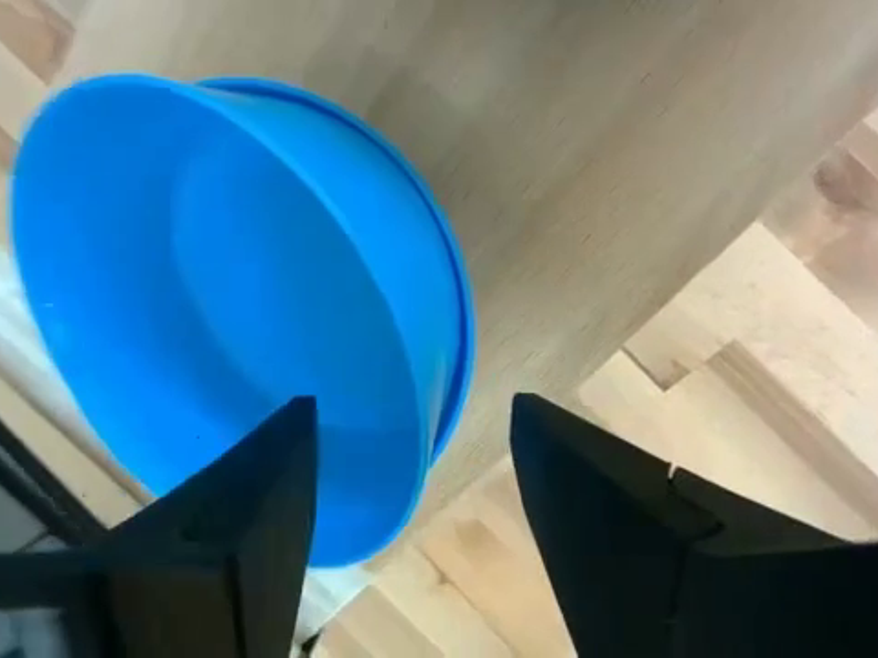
[INFO] the blue bowl at pixel (247, 282) width (real): 121 mm.
[INFO] depth reading for the blue bowl at pixel (247, 282): 177 mm.
